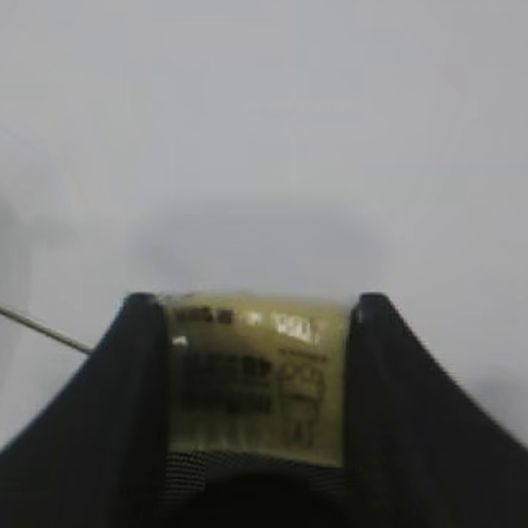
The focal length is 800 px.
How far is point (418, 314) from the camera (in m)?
0.30
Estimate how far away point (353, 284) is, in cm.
31.1
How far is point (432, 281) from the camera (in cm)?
31.2
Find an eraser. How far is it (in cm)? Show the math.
Position in the image: (254, 384)
Edge pixels: (248, 453), (255, 297)
Size in the image = sqrt((255 - 248)^2 + (453 - 297)^2) = 156 px
Real size: about 2.2 cm
Depth = focal length * real size / size in the image = 800 * 2.2 / 156 = 11.3 cm
